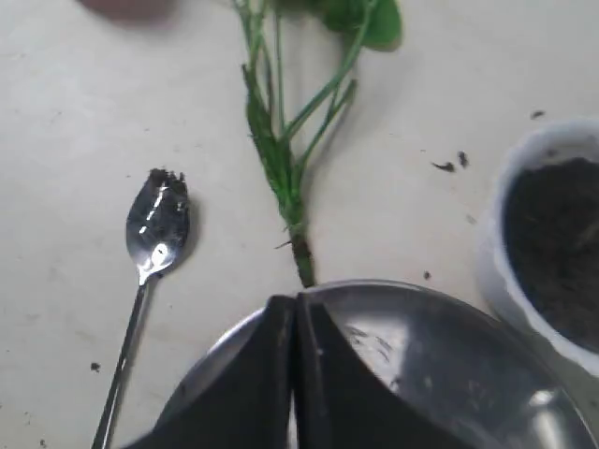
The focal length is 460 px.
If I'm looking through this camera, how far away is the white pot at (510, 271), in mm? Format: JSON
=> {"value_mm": 215}
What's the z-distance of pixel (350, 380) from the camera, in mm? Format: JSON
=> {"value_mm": 77}
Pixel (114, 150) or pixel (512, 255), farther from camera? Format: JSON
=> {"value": "pixel (114, 150)"}
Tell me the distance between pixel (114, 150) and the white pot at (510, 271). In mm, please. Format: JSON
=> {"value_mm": 251}
